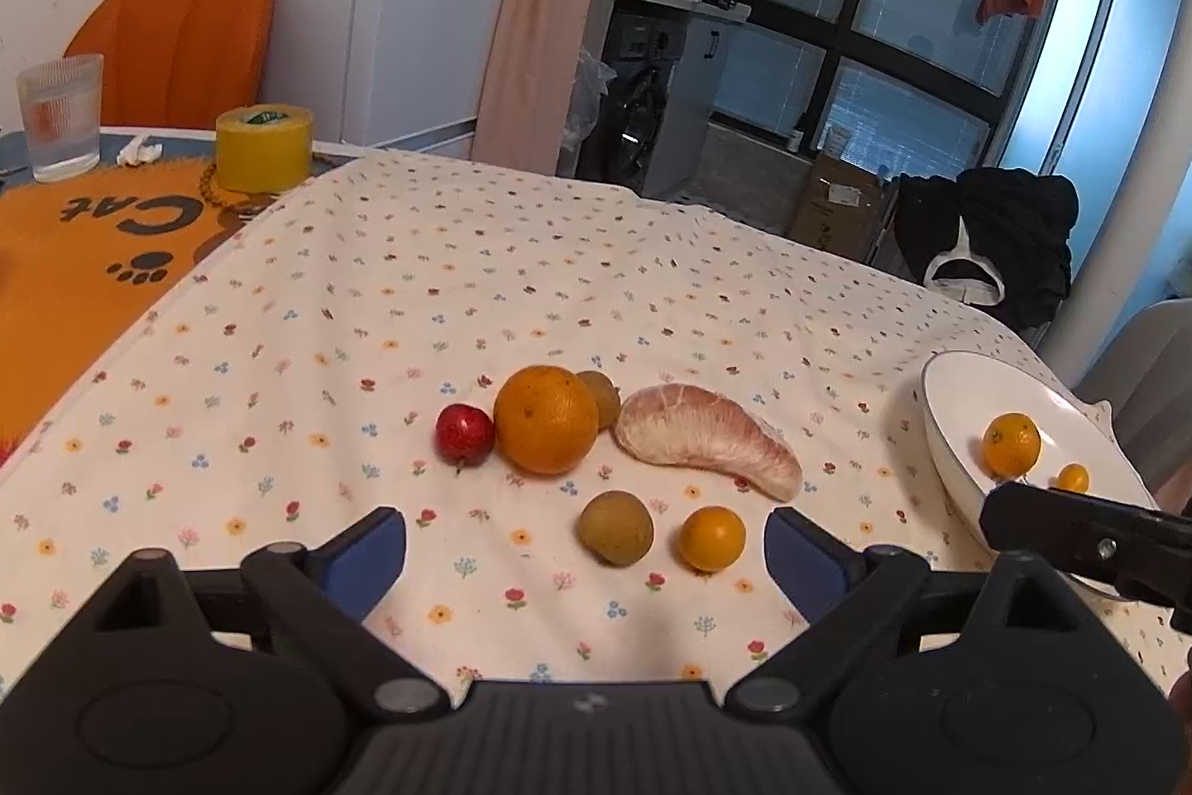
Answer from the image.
the red fruit at x=462, y=434 physical width ... 2.3 cm
the small orange fruit at x=545, y=411 real width ... 4.1 cm
farther from viewpoint the white plate vs the small orange fruit at x=545, y=411 ... the white plate
point-to-point distance the small orange fruit at x=545, y=411–the red fruit at x=462, y=434 ... 3.3 cm
lens-to-red fruit at x=462, y=434 distance ... 23.2 cm
